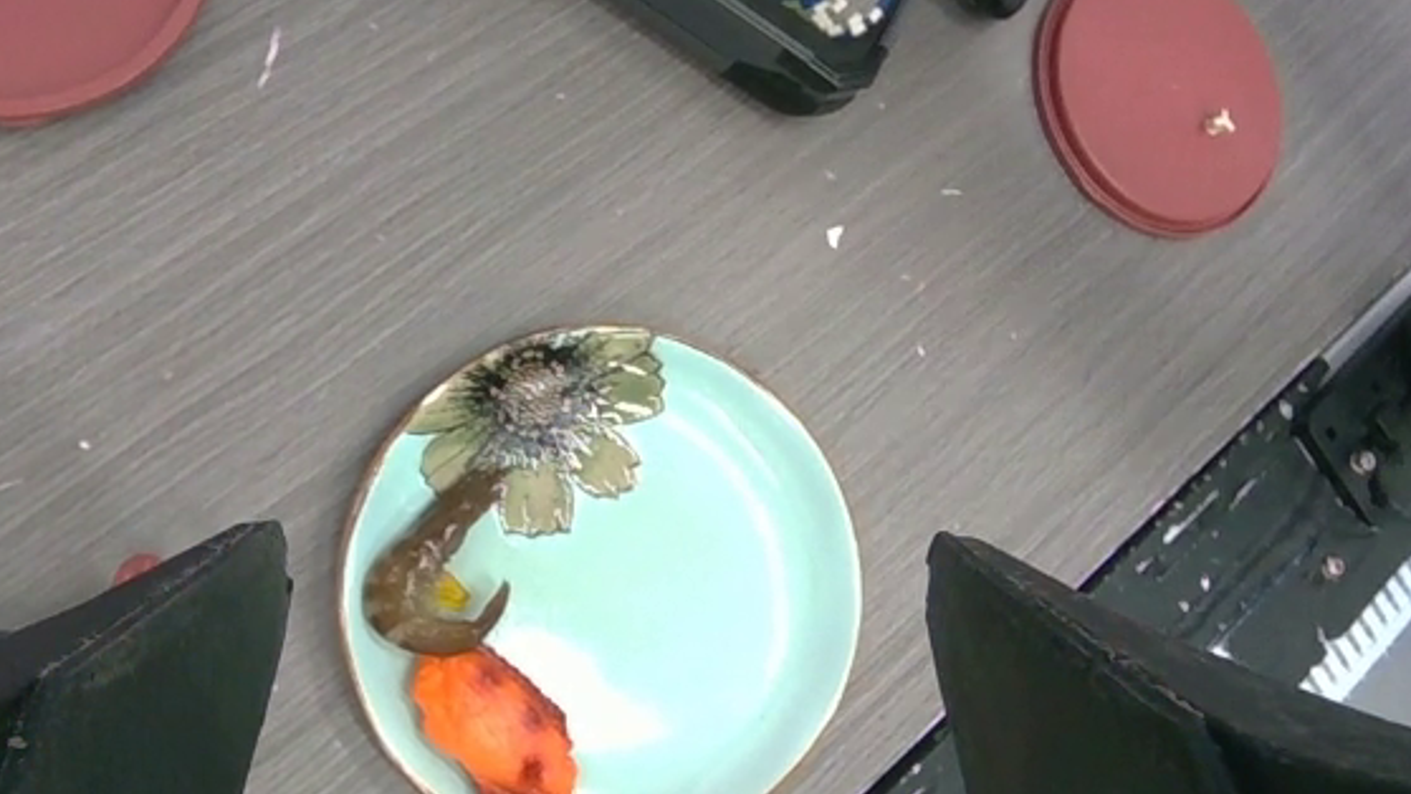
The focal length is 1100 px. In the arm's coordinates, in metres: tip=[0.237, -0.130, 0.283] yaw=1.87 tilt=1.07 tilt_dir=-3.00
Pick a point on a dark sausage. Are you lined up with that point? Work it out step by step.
Dark sausage: pixel (431, 575)
Spot straight below the gripper: (419, 587)
Error right in the picture ≈ 0.004 m
Error up in the picture ≈ 0.004 m
Picture right, in the arm's axes = (cos(yaw), sin(yaw)) = (cos(1.87), sin(1.87)) = (-0.295, 0.956)
Picture up, in the arm's axes = (-sin(yaw), cos(yaw)) = (-0.956, -0.295)
Move = error right × picture right + error up × picture up = 0.004 × (-0.295, 0.956) + 0.004 × (-0.956, -0.295) = (-0.005, 0.003) m
Target = tip + move = (0.237, -0.130) + (-0.005, 0.003) = (0.232, -0.127) m
Length of the move = √((-0.005)² + 0.003²) = 0.006 m
Lined up (within 0.02 m)? 0.006 < 0.02, so yes
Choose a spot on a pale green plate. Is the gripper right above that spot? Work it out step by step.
Pale green plate: pixel (714, 587)
Spot straight below the gripper: (419, 587)
Error right in the picture ≈ 0.117 m
Error up in the picture ≈ 0.002 m
Picture right, in the arm's axes = (cos(yaw), sin(yaw)) = (cos(1.87), sin(1.87)) = (-0.295, 0.956)
Picture up, in the arm's axes = (-sin(yaw), cos(yaw)) = (-0.956, -0.295)
Move = error right × picture right + error up × picture up = 0.117 × (-0.295, 0.956) + 0.002 × (-0.956, -0.295) = (-0.036, 0.111) m
Target = tip + move = (0.237, -0.130) + (-0.036, 0.111) = (0.201, -0.019) m
Length of the move = √((-0.036)² + 0.111²) = 0.117 m
Lined up (within 0.02 m)? 0.117 ≥ 0.02, so no
